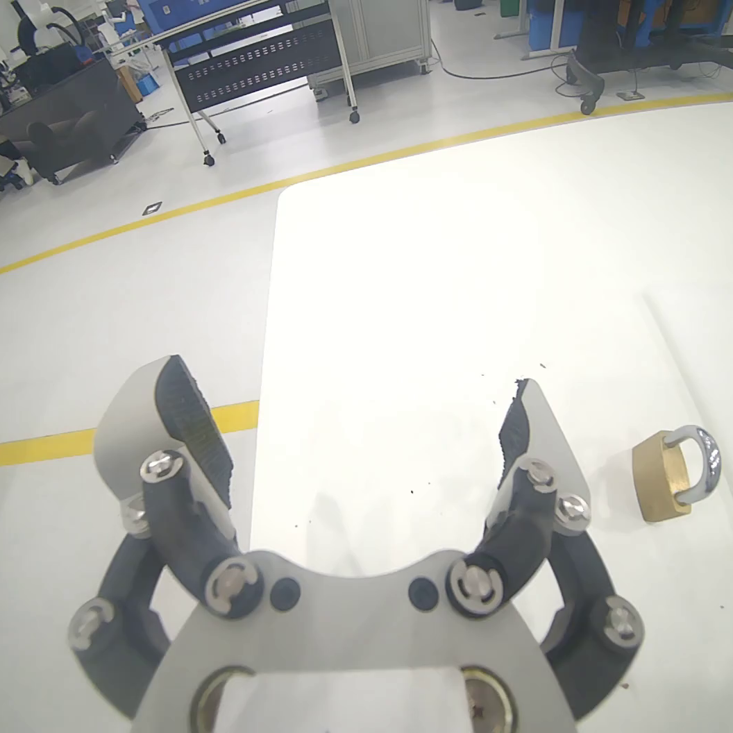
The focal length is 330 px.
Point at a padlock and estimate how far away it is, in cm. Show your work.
Pixel: (666, 495)
Edge pixels: (667, 431), (688, 512)
Size in the image = √((688 − 667)² + (512 − 431)²) = 84 px
True size ≈ 4.3 cm
Depth = focal length × true size ÷ size in the image = 330 × 4.3 ÷ 84 = 16.9 cm
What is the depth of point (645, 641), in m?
0.156
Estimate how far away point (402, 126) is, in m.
2.082
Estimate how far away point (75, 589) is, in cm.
87.9
